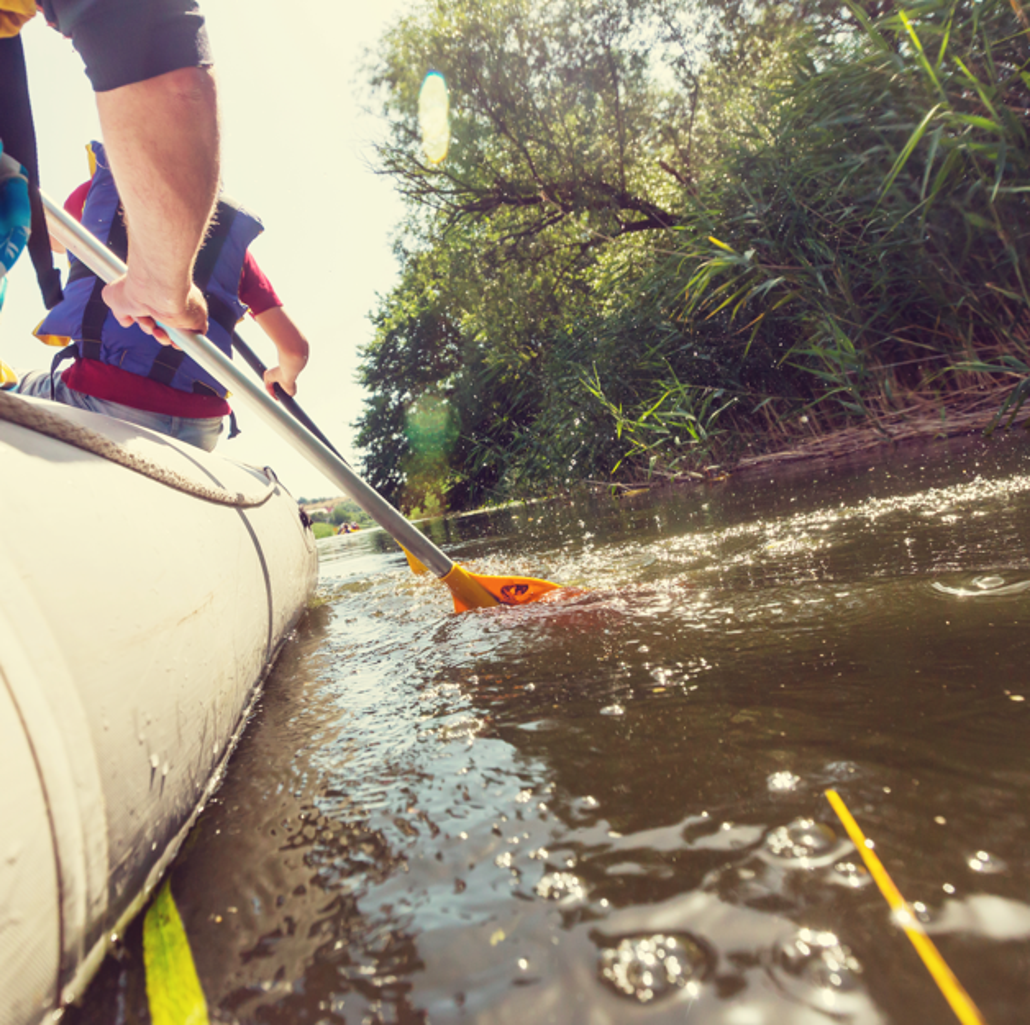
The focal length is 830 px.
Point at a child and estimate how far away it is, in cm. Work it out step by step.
Location: (135, 353)
Edges: (40, 337), (286, 314)
Size in pixels = √((286 - 40)² + (337 - 314)²) = 247 px
Actual size ≈ 43.8 cm
Depth = focal length × actual size / size in pixels = 830 × 43.8 / 247 = 147.2 cm
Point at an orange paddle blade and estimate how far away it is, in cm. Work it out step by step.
Location: (492, 589)
Edges: (443, 581), (556, 589)
Size in pixels = √((556 - 443)² + (589 - 581)²) = 113 px
Actual size ≈ 19.8 cm
Depth = focal length × actual size / size in pixels = 830 × 19.8 / 113 = 145.4 cm
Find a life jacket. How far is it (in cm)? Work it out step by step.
Location: (132, 340)
Edges: (46, 343), (259, 232)
Size in pixels = √((259 - 46)² + (343 - 232)²) = 240 px
Actual size ≈ 41.3 cm
Depth = focal length × actual size / size in pixels = 830 × 41.3 / 240 = 142.8 cm
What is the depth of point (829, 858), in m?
0.629
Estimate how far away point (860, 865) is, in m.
0.622
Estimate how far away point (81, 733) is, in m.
0.647
